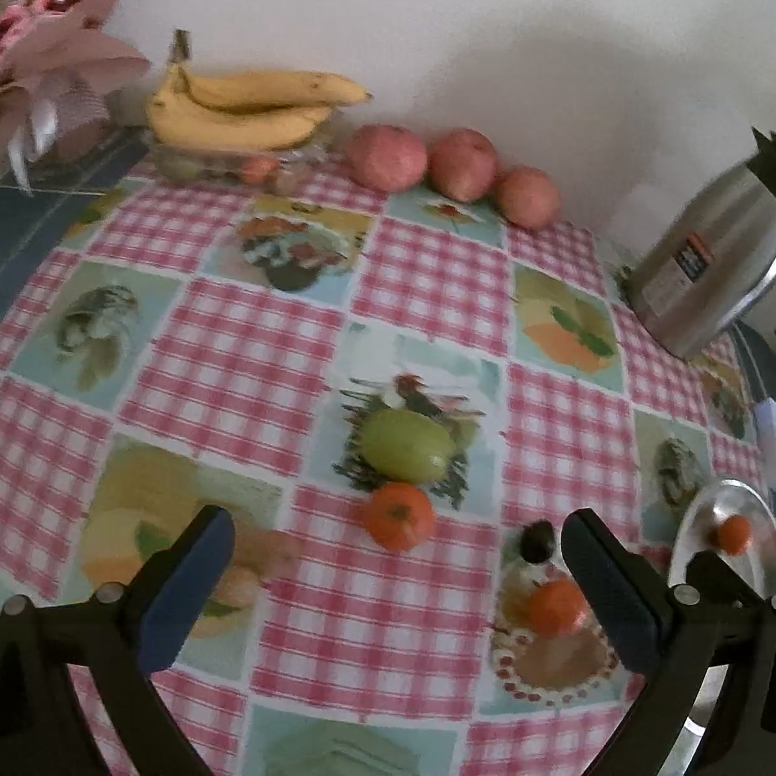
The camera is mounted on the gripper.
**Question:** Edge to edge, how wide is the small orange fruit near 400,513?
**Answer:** 1.4 inches

